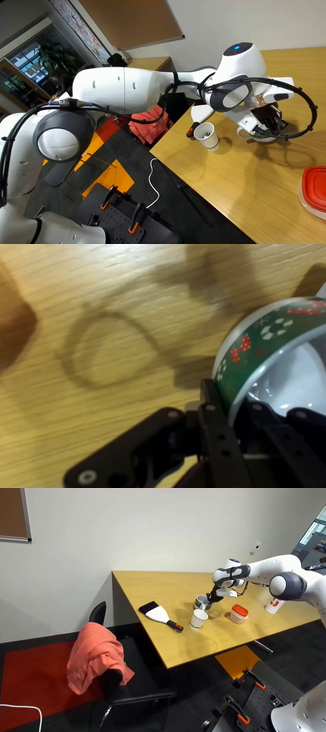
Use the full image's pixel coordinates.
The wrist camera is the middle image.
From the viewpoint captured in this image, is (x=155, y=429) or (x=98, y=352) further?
(x=98, y=352)

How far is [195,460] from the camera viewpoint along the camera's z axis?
0.868ft

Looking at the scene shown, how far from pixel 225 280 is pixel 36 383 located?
18.4cm

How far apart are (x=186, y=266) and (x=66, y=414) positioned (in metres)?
0.171

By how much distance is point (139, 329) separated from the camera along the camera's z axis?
21.5 cm

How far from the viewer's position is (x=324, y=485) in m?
0.071

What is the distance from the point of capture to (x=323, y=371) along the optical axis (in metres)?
0.184

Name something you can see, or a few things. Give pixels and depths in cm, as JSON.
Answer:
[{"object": "green-banded mug", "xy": [315, 362], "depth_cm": 18.7}]

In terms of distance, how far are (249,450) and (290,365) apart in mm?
100

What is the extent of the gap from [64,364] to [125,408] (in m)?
0.067

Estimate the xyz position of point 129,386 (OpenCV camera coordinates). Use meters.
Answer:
(-0.030, 0.019, 0.237)

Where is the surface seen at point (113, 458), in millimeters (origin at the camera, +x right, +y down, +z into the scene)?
(-17, 32, 92)

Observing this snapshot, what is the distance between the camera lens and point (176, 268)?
0.636 feet

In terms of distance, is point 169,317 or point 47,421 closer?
point 169,317

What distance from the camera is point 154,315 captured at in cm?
20.9

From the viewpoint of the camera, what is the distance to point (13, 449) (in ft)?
0.906

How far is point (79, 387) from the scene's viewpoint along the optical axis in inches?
9.48

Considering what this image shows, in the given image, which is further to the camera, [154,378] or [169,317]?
[154,378]
